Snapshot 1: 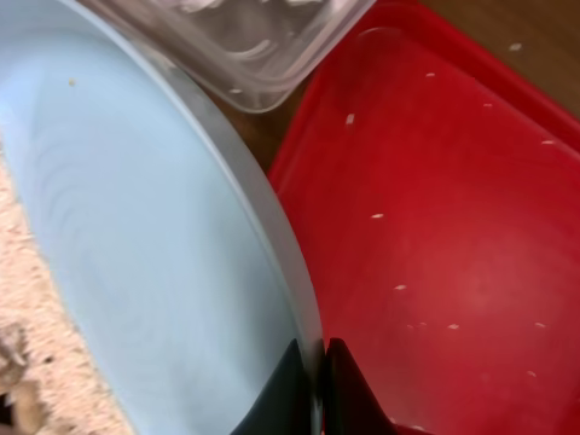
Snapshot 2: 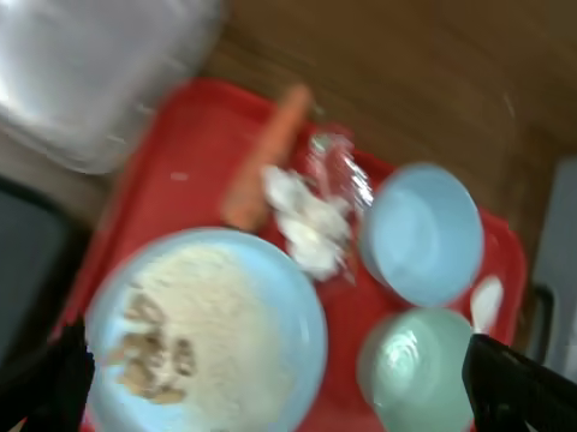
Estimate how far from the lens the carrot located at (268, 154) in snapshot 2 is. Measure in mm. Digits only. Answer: 309
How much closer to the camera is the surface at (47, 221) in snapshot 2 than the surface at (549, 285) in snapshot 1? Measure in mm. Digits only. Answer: 56
